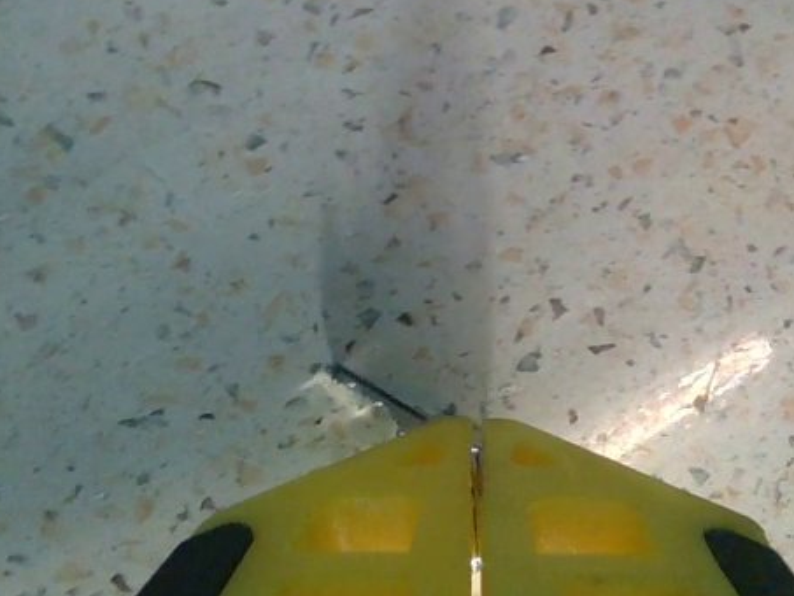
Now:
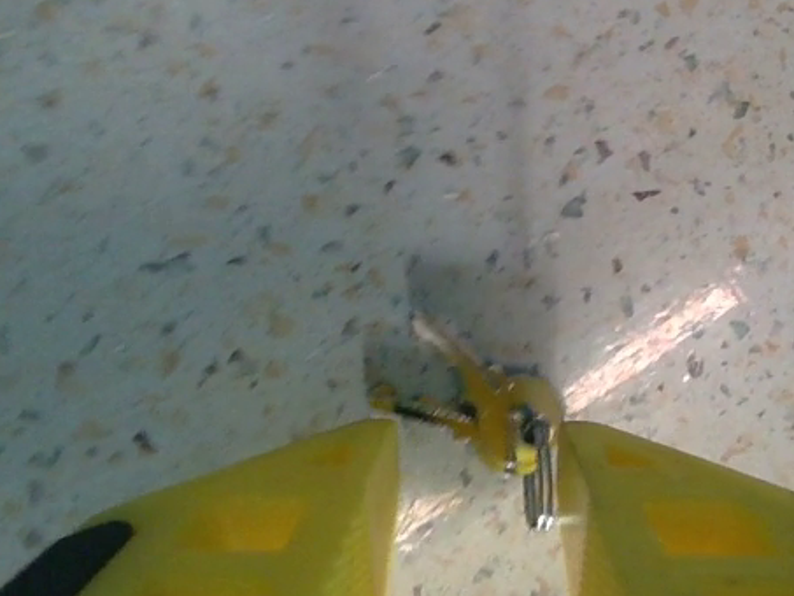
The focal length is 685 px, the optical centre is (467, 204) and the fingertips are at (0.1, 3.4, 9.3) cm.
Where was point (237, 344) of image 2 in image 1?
[207, 492]
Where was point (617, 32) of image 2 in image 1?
[571, 195]
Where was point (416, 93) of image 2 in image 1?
[375, 259]
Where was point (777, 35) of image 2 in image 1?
[732, 192]
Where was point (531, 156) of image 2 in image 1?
[488, 315]
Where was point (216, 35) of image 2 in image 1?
[188, 212]
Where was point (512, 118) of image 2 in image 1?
[468, 279]
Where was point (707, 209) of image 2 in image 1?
[663, 360]
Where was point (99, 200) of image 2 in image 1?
[82, 363]
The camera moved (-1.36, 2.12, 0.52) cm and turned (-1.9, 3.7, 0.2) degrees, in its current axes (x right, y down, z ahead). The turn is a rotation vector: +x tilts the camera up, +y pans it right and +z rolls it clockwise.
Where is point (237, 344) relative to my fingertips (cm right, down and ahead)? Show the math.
Match in image 1: (207, 492)
Lens distortion: small
Corrected for the turn = (207, 492) rotated by (1.9, -3.7, -0.2) degrees = (160, 474)
Shift in y = 474 - 344 = 130 px
Pixels from centre = 474 - 204 = 270 px
Depth = (focal length * move down - pixels from centre * move ahead) / shift = (685 * 2.12 - 270 * 0.52) / 130 = (1452.2 - 140.4) / 130 = 1311.8 / 130 = 10.1 cm
Right of the camera = (x - centre x) * depth / focal length = (237 - 467) * 10.1 / 685 = -3.4 cm
Down from the camera = (y - centre y) * depth / focal length = (344 - 204) * 10.1 / 685 = 2.1 cm
Offset = (right, down, depth) - fingertips = (-3.4, 2.1, 10.1) - (0.1, 3.4, 9.3) = (-3.5, -1.3, 0.8) cm
If I closed now, would that point be between the fingertips? maybe
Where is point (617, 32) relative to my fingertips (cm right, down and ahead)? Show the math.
Match in image 1: (571, 195)
Lens distortion: small
Corrected for the turn = (571, 195) rotated by (1.9, -3.7, -0.2) degrees = (526, 172)
Shift in y = 172 - 32 = 140 px
Pixels from centre = 172 - 204 = -32 px
Depth = (focal length * move down - pixels from centre * move ahead) / shift = (685 * 2.12 - (-32) * 0.52) / 140 = (1452.2 - (-16.64)) / 140 = 1468.84 / 140 = 10.5 cm
Right of the camera = (x - centre x) * depth / focal length = (617 - 467) * 10.5 / 685 = 2.3 cm
Down from the camera = (y - centre y) * depth / focal length = (32 - 204) * 10.5 / 685 = -2.6 cm
Offset = (right, down, depth) - fingertips = (2.3, -2.6, 10.5) - (0.1, 3.4, 9.3) = (2.2, -6.0, 1.2) cm
If I closed now, would that point be between the fingertips? no
